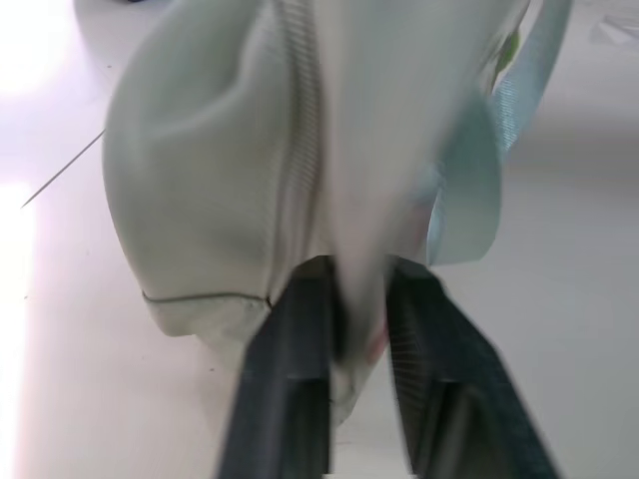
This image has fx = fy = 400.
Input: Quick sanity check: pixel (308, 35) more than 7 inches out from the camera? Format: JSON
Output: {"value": false}
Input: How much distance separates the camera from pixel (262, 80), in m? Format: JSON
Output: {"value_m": 0.081}
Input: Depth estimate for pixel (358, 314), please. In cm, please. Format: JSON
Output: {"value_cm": 8.3}
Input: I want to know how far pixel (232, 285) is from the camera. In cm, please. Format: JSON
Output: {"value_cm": 11.5}
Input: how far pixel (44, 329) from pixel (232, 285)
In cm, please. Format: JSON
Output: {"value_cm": 15.0}
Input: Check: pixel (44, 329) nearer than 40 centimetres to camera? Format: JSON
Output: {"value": true}
